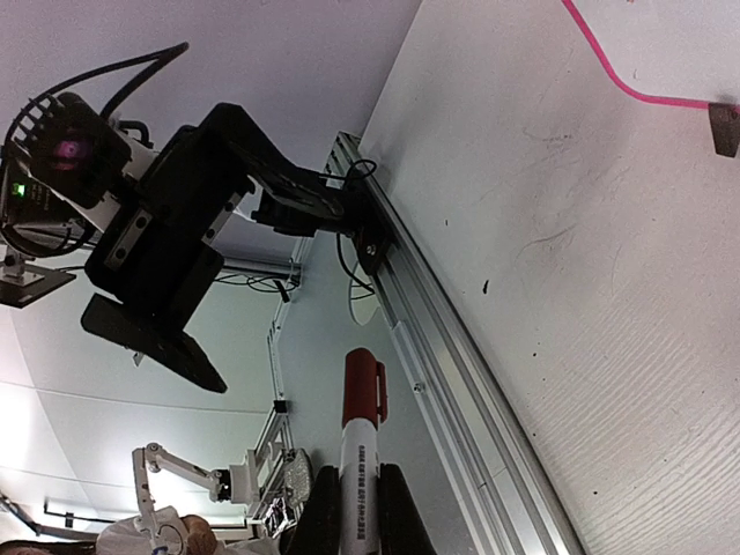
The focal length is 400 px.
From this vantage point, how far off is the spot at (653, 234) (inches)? Somewhere near 8.0 in.
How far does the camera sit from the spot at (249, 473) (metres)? Estimated at 0.912 m.
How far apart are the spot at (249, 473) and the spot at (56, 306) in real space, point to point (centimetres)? 92.6 cm or so.
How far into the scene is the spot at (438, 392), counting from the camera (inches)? I'd estimate 14.5 in.
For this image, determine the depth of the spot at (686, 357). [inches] I'd say 6.8 in.
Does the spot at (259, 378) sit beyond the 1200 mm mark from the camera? Yes
